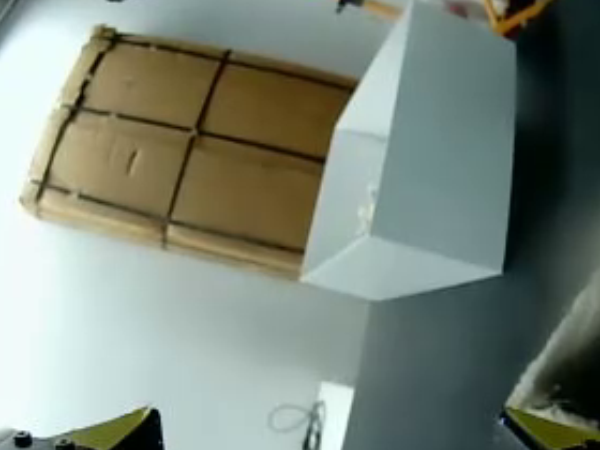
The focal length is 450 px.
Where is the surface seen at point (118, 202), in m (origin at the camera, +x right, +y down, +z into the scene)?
(-0.636, -0.085, 1.501)

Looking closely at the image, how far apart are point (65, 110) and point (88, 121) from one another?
0.127 metres

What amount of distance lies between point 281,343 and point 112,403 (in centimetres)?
65.8

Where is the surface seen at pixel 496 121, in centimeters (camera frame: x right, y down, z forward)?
(20.6, -11.4, 44.1)

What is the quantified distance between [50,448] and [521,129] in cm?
47.7

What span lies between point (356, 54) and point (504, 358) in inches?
69.35

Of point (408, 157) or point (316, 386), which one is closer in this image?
point (408, 157)

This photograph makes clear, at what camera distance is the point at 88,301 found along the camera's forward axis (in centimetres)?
151.0

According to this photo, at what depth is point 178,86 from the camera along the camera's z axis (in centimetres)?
164.4

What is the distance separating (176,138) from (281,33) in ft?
2.316

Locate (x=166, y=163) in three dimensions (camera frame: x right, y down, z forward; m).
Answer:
(-0.477, -0.220, 1.554)

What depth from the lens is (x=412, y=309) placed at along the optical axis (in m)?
0.600

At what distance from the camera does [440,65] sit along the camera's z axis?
44.3 centimetres

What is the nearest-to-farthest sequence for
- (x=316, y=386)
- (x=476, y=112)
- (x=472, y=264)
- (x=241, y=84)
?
(x=472, y=264) → (x=476, y=112) → (x=316, y=386) → (x=241, y=84)

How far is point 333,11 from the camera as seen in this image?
76.35 inches

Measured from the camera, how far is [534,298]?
340 mm

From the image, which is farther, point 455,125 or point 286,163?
point 286,163

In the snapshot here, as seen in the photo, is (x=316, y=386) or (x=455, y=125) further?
(x=316, y=386)

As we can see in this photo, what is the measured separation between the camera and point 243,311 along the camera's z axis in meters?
1.566

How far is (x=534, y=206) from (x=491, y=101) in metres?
0.136

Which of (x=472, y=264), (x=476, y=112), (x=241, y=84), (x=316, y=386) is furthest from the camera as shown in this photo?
(x=241, y=84)

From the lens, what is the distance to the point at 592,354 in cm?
16.1

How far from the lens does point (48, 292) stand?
4.908 ft
